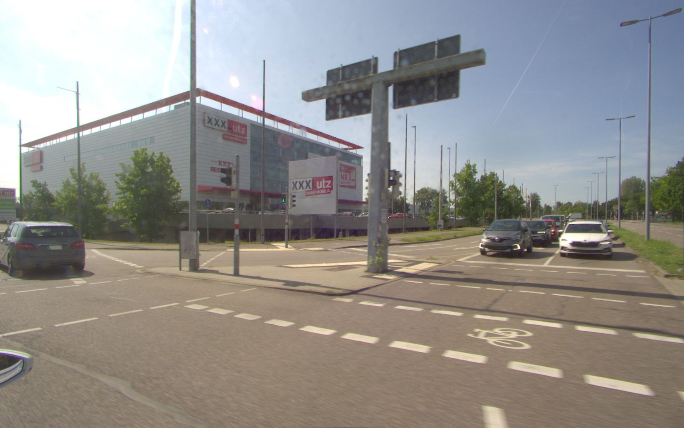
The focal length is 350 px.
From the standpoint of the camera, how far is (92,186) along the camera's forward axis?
123 feet

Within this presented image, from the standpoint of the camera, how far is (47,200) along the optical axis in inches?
1739

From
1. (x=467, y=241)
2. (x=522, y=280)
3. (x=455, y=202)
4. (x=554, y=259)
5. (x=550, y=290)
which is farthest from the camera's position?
(x=455, y=202)

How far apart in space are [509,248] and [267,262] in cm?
1006

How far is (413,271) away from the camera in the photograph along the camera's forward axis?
1125 cm

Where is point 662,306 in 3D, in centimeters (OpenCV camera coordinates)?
(597, 155, 653)

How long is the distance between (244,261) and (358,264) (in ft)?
15.2

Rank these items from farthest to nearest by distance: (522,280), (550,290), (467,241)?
(467,241) → (522,280) → (550,290)

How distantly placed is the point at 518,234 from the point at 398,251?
5.75m

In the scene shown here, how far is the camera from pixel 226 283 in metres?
9.22

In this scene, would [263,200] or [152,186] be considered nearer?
[263,200]

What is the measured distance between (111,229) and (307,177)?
27.2m

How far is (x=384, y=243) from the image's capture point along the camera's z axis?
10.9 metres

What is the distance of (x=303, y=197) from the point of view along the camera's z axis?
28185 mm

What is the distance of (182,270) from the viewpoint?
11.4 m

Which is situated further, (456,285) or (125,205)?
(125,205)

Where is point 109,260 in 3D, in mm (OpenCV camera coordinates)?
(-9516, 1555, 14278)

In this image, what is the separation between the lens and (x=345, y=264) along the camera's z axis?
12.7 metres

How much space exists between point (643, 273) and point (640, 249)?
25.3ft

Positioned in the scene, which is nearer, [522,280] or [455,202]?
[522,280]

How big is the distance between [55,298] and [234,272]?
4.51 m

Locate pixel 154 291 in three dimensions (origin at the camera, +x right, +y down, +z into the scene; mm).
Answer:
(-4306, 1558, 8004)

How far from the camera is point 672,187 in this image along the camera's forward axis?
74764 mm
